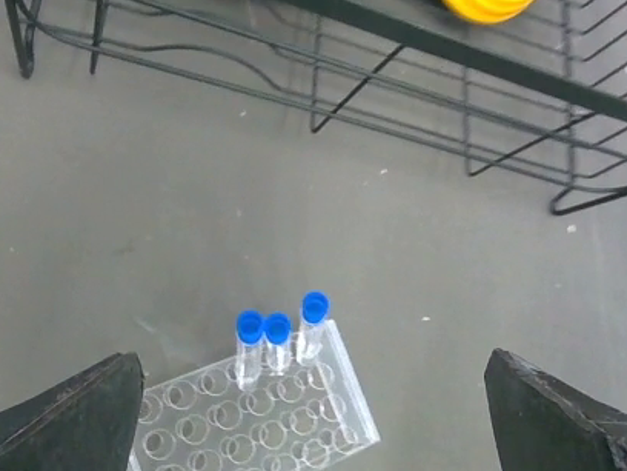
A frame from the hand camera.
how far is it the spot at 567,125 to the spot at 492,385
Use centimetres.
41 cm.
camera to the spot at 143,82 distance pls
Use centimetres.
38 cm.
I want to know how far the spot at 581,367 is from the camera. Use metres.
0.44 m.
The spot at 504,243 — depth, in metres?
0.45 m.
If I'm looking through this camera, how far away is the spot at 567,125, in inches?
20 in.
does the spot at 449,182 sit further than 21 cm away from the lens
Yes.
